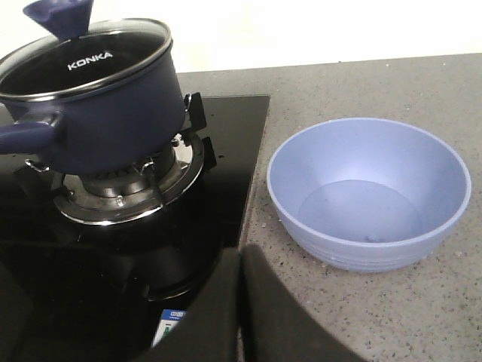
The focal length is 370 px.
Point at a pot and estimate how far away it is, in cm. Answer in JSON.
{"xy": [94, 99], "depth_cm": 29.9}
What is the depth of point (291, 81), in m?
0.58
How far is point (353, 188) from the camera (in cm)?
36.1
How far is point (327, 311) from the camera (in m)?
0.28
